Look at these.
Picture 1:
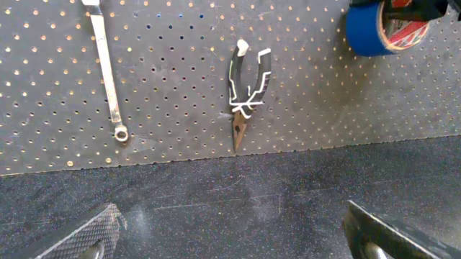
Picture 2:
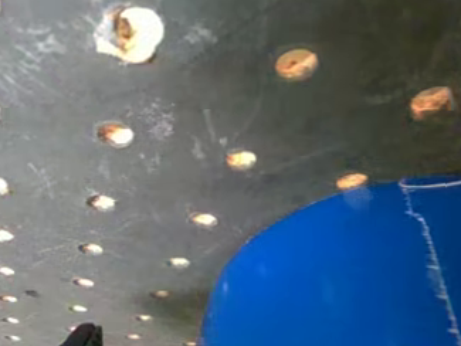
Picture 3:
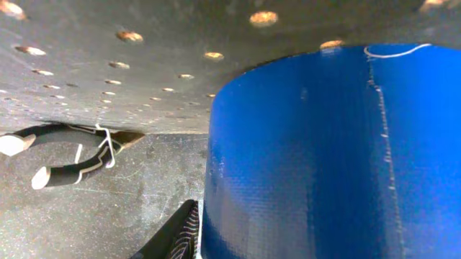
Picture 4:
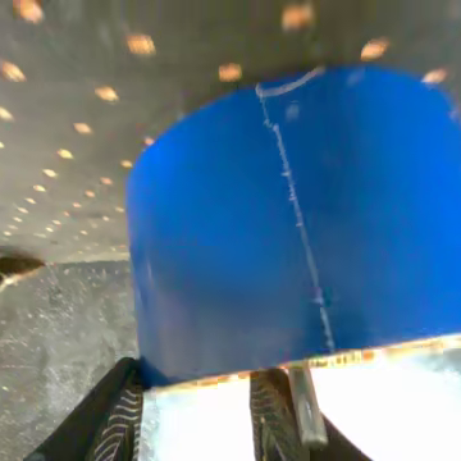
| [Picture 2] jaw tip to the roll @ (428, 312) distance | 55 mm |
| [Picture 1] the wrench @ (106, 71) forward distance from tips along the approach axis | 206 mm |
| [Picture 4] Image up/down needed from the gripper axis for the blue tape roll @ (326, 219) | Up |
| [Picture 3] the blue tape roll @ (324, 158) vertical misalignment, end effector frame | 44 mm up |
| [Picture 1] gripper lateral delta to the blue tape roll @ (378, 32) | 175 mm to the right |
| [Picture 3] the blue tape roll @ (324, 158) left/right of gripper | Right |
